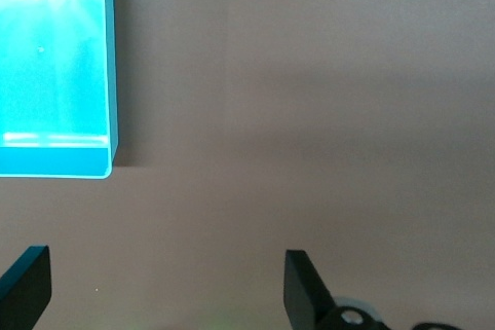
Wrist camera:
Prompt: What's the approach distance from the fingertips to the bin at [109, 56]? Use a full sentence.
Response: Depth-wise, along the approach, the bin at [109, 56] lies in front of the fingers by 374 millimetres.

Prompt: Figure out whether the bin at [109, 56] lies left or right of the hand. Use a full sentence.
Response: Relative to my fingers, the bin at [109, 56] is on my left.

